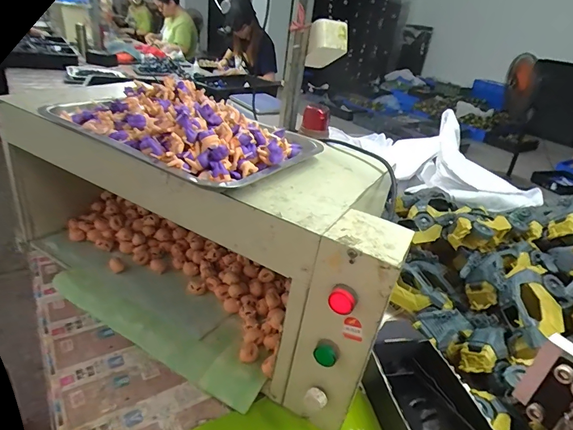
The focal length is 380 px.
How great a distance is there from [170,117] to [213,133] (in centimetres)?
6.7

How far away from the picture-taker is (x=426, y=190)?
0.90 meters

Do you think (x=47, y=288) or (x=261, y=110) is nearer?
(x=47, y=288)

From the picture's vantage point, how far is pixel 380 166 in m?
0.58

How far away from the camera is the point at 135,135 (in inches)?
19.44

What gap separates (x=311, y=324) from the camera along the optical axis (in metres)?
0.45

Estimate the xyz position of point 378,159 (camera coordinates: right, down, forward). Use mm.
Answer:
(144, -86, 598)

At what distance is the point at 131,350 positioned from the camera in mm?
578

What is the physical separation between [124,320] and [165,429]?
193 millimetres

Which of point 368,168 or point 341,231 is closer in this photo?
point 341,231

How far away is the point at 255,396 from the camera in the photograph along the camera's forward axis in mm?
529

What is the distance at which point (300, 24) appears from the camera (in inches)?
37.69

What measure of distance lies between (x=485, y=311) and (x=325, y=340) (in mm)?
332

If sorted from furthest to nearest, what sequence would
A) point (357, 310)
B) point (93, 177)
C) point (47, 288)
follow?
point (47, 288) → point (93, 177) → point (357, 310)

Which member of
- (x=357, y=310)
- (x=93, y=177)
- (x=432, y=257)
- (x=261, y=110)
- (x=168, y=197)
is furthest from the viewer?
(x=261, y=110)

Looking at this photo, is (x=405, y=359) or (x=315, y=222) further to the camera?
(x=405, y=359)

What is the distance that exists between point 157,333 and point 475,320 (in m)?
0.50

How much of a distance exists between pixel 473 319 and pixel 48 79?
8.286 ft

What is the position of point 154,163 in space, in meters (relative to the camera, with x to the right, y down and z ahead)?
(-0.156, -0.061, 0.454)

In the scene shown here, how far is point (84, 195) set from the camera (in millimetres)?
810

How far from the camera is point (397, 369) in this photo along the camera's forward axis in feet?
1.90

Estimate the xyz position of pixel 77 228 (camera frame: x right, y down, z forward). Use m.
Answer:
(-0.424, 0.028, 0.779)

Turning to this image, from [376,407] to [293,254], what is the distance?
28.9 cm
